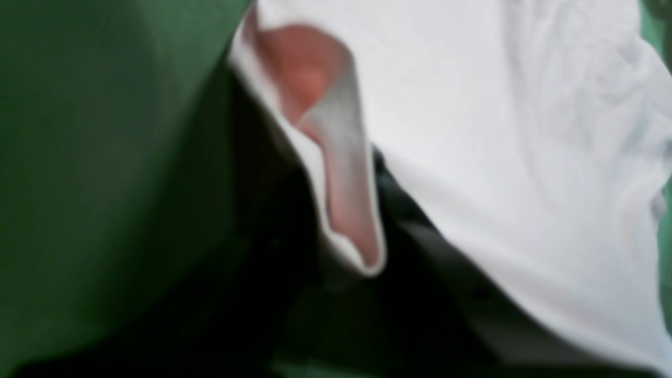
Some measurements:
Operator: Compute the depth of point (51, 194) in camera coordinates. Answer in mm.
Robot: About 128 millimetres from the camera.
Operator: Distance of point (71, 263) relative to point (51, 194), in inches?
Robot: Straight line: 1.1 inches.
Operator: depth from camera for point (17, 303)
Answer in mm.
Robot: Depth: 125 millimetres.
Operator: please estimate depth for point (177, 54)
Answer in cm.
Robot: Approximately 14.9 centimetres.
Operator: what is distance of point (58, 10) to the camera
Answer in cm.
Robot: Point (58, 10) sits about 12.6 centimetres away.
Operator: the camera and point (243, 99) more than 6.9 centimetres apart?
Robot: Yep
